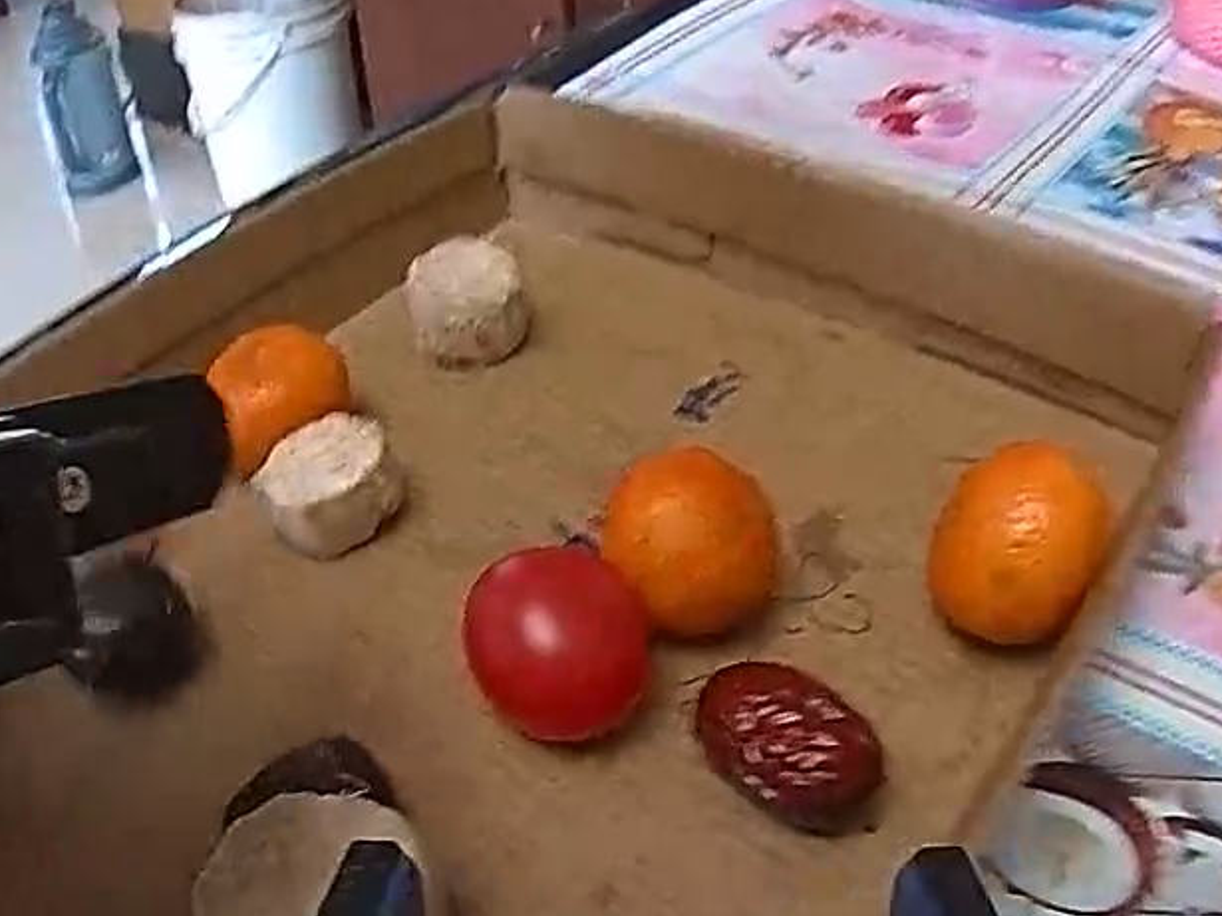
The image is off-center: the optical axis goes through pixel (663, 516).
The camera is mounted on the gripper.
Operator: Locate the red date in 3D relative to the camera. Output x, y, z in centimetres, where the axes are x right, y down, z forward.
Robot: (2.1, 2.9, 18.0)
